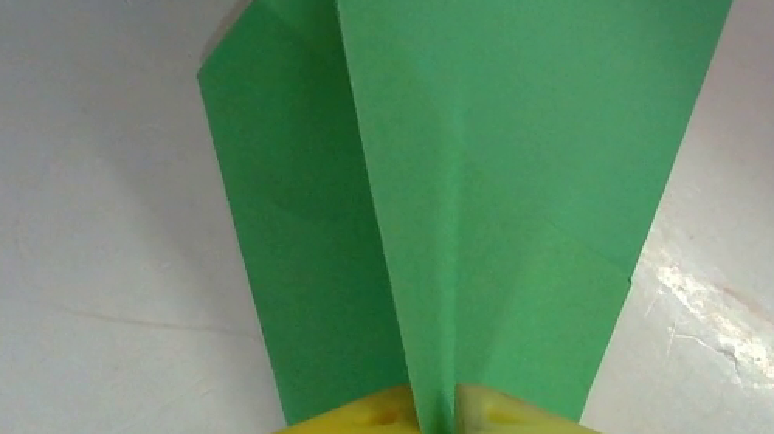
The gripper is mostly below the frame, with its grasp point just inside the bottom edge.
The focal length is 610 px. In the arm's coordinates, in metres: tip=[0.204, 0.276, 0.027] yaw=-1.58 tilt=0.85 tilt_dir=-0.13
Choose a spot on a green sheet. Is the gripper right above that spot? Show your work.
Green sheet: at (449, 99)
Where the gripper would land: (430, 417)
Offset right in the image ≈ 0.003 m
Offset up in the image ≈ 0.062 m
Image right, in the arm's axes = (cos(yaw), sin(yaw)) = (cos(-1.58), sin(-1.58)) = (-0.009, -1.000)
Image up, in the arm's axes = (-sin(yaw), cos(yaw)) = (1.000, -0.009)
Move = offset right × image right + offset up × image up = 0.003 × (-0.009, -1.000) + 0.062 × (1.000, -0.009) = (0.062, -0.004) m
Target = tip + move = (0.204, 0.276) + (0.062, -0.004) = (0.266, 0.272) m
Length of the move = √(0.062² + (-0.004)²) = 0.062 m
Lined up (within 0.02 m)? 0.062 ≥ 0.02, so no
